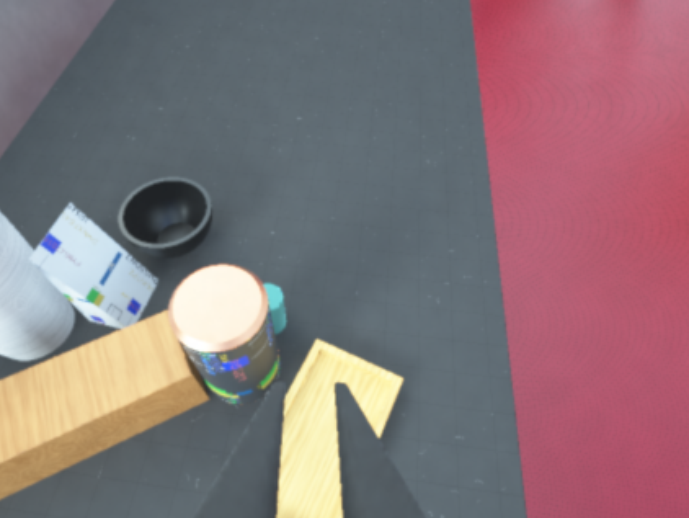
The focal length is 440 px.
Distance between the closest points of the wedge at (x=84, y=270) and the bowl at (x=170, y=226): 1.0cm
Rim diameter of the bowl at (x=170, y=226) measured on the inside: 8.2cm
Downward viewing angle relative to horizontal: 55 deg
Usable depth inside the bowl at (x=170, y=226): 4.3cm
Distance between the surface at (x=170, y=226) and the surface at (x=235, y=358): 23.7cm
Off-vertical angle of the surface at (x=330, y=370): 89 deg
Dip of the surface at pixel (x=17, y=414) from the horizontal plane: 0 deg
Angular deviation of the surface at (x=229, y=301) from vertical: 90 deg
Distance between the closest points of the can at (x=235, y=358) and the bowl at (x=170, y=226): 8.8cm
